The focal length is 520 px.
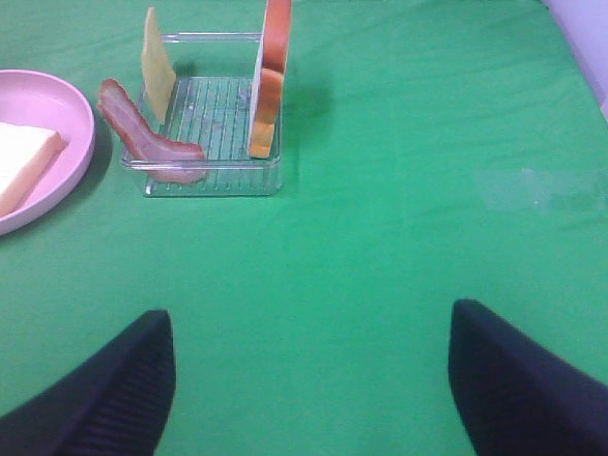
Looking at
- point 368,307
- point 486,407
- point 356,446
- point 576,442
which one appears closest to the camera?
point 576,442

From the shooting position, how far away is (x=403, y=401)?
1.166 ft

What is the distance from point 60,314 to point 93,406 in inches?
13.82

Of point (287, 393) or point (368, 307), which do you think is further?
point (368, 307)

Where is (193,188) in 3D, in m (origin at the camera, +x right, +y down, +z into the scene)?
(-0.100, -0.036, 0.467)

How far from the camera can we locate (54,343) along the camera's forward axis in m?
0.38

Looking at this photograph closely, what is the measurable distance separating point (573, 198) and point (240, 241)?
29.6 centimetres

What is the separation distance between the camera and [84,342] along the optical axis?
38.1 cm

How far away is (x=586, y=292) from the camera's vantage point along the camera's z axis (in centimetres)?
40.5

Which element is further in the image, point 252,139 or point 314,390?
point 252,139

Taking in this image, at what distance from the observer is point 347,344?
38.0 cm

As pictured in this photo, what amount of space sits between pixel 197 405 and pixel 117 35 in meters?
0.46

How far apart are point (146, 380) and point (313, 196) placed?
0.37 m

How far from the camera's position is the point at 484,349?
0.333 feet

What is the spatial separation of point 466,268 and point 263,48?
0.24 m

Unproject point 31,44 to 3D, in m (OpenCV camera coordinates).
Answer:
(-0.318, -0.215, 0.603)

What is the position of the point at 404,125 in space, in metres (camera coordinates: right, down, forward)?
(0.102, -0.103, 0.521)

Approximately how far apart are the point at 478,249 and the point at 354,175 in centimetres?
12.7

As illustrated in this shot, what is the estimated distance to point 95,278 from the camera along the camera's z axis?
16.24 inches

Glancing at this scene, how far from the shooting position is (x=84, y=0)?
66.2 cm

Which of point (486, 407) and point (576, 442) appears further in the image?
point (486, 407)

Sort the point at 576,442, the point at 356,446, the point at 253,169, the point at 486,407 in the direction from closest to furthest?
the point at 576,442 < the point at 486,407 < the point at 356,446 < the point at 253,169

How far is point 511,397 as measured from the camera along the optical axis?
0.09 meters
